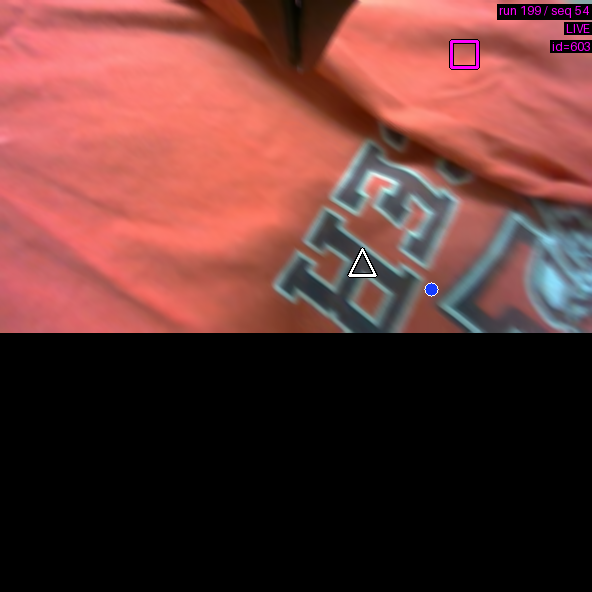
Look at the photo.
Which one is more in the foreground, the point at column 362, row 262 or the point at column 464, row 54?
the point at column 362, row 262

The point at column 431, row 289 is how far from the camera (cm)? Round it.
12 cm

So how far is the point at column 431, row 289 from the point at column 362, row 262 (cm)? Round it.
3 cm

